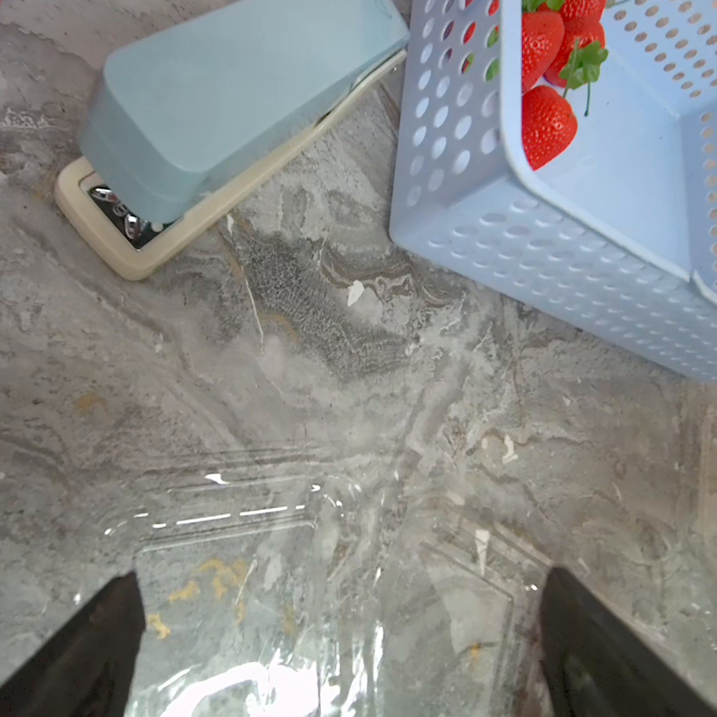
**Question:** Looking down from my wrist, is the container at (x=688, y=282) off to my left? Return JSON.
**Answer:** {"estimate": false}

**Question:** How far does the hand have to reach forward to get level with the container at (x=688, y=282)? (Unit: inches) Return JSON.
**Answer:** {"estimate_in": 5.3}

